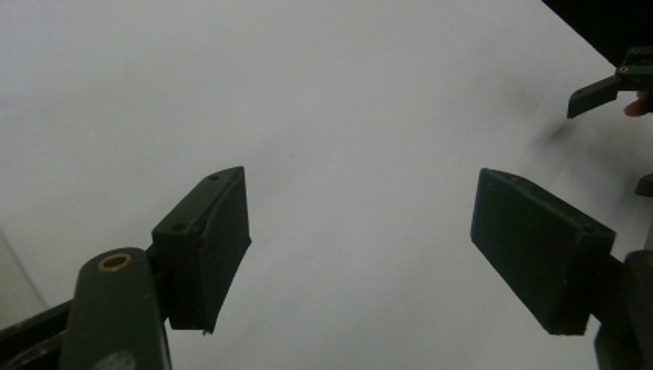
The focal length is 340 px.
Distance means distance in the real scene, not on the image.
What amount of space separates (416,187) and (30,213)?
23.2 cm

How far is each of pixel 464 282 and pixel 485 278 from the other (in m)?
0.020

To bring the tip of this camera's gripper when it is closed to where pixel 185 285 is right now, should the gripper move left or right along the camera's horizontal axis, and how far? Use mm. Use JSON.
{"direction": "left", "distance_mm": 39}

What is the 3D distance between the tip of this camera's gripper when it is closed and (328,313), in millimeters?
109

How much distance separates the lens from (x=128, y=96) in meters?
0.206

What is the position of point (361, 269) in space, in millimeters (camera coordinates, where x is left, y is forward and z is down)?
(-22, 210, 52)

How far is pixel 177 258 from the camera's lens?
67 mm

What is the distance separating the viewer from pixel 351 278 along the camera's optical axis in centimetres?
20.6

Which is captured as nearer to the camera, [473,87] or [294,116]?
[294,116]

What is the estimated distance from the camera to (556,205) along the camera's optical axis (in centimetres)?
7.9

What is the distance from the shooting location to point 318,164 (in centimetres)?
22.9

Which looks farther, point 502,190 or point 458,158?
point 458,158

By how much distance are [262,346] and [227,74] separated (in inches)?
6.94

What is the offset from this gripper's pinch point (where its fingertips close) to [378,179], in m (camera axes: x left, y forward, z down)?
(-0.027, 0.129, -0.006)

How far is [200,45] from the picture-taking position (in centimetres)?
23.7

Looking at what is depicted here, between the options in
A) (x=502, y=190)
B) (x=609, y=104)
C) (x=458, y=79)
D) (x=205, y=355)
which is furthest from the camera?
(x=609, y=104)

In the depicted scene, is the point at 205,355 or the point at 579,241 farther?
the point at 205,355

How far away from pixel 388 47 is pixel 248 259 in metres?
0.224

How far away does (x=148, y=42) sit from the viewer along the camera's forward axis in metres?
0.224

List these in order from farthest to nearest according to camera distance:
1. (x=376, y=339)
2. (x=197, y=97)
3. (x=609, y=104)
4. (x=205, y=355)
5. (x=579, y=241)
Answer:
(x=609, y=104) > (x=197, y=97) > (x=376, y=339) > (x=205, y=355) > (x=579, y=241)

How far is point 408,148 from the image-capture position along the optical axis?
10.30 inches

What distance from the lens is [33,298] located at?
0.155 metres

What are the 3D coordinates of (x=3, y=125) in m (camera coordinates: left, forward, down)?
(0.174, 0.179, -0.032)

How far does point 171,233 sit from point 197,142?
15.5 cm

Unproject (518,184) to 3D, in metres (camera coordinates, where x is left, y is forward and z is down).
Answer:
(-0.051, 0.089, 0.000)

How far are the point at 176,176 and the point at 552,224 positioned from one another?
18.5 centimetres

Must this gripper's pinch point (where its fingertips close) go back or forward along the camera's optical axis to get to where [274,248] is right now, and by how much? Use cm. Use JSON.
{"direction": "forward", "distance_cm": 8.6}
